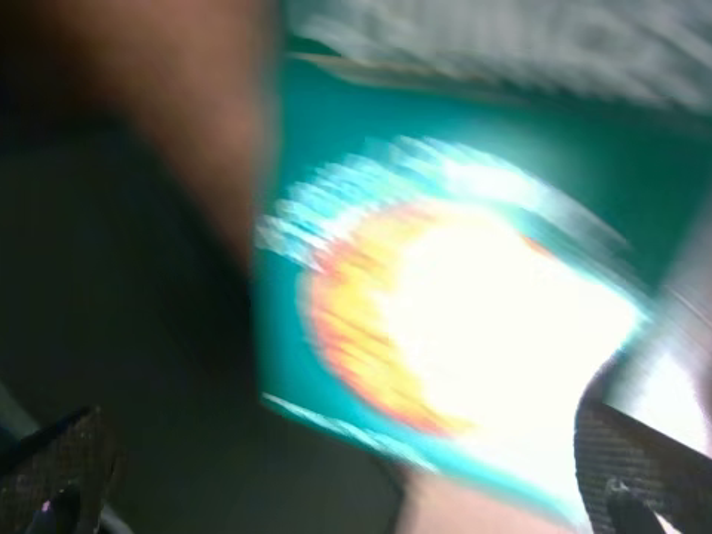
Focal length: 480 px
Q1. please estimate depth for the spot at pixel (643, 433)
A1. Around 0.082 meters

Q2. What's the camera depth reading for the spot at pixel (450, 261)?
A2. Around 0.090 meters

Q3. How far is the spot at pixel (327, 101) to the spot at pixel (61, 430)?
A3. Around 0.073 meters

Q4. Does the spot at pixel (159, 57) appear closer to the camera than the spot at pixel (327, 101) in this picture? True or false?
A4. False

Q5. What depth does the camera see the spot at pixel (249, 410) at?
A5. Around 0.146 meters

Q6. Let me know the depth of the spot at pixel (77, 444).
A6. Around 0.082 meters

